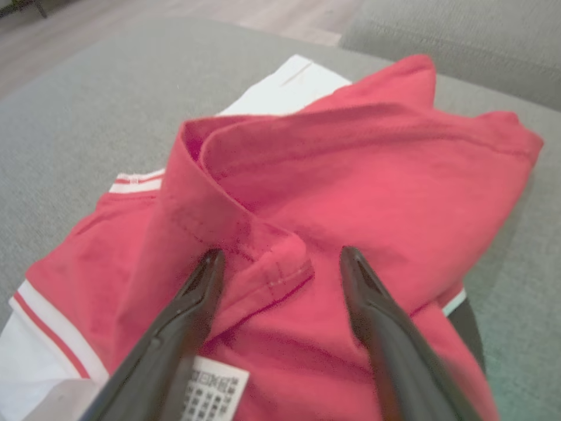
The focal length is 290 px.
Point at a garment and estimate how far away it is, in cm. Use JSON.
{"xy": [390, 177], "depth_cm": 12.7}
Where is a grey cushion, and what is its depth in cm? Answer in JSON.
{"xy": [559, 51], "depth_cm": 30.5}
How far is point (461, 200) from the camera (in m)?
0.122
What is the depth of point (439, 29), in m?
0.356
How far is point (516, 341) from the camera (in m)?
0.119
